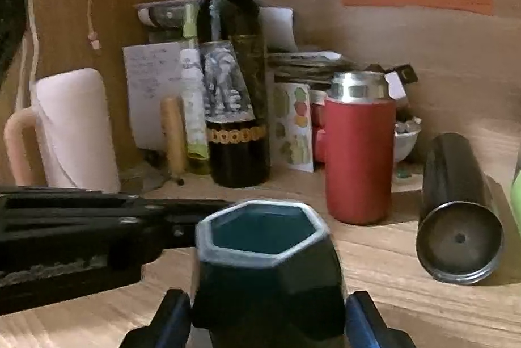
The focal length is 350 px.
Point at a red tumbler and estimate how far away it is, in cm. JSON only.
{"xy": [358, 103], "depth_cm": 25.5}
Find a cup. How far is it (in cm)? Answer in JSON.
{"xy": [68, 118], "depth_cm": 29.4}
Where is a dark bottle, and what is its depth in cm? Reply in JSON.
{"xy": [229, 16], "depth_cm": 31.6}
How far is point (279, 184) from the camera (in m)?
0.395
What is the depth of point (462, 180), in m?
0.229
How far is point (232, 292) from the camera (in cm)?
10.4
